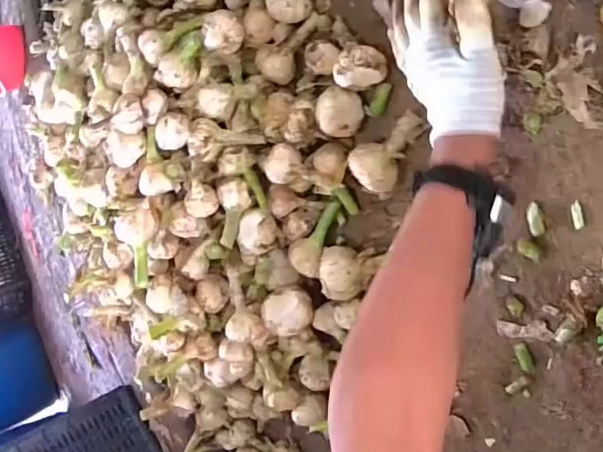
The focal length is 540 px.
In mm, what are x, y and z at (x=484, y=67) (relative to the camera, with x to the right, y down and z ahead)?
(140, -126, 393)

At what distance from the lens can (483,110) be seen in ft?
1.32

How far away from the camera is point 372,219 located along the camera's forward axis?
643 millimetres

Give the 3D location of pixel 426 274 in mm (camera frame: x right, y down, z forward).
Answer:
(87, 35, 369)

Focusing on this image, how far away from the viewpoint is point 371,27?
1.872 feet

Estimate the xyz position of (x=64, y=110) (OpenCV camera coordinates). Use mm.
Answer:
(-400, -168, 799)

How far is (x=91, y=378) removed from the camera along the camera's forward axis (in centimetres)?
147.3

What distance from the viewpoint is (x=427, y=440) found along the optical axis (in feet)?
1.05

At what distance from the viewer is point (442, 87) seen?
41.6 centimetres

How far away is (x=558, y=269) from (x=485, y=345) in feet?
0.45

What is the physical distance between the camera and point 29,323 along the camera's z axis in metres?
2.12

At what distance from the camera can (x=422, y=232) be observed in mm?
378

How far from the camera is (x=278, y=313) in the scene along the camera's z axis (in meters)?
0.69
